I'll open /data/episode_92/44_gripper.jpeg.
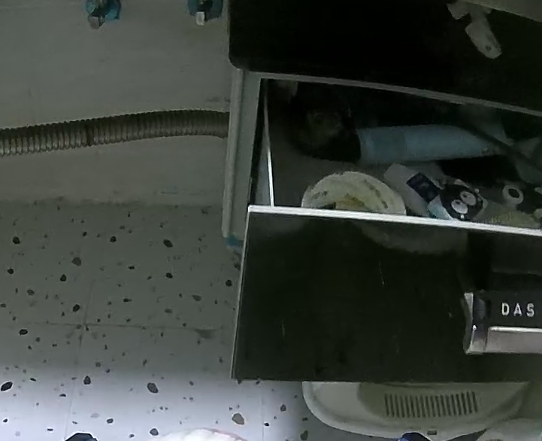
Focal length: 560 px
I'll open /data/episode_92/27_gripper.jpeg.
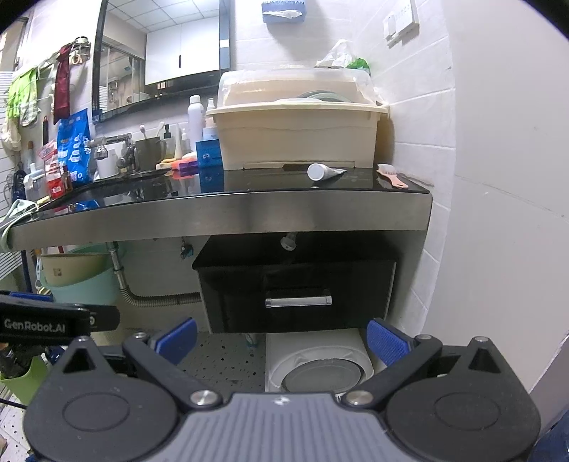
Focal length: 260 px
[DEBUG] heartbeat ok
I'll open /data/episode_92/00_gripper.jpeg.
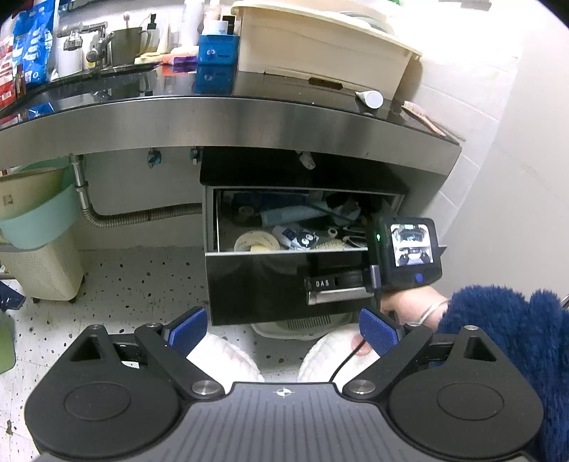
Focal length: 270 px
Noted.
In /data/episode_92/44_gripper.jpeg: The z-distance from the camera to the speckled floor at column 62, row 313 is 91.4 centimeters.
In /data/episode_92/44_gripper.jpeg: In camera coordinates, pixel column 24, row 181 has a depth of 106.0 centimeters.
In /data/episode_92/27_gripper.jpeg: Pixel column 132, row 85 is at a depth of 75.3 centimeters.
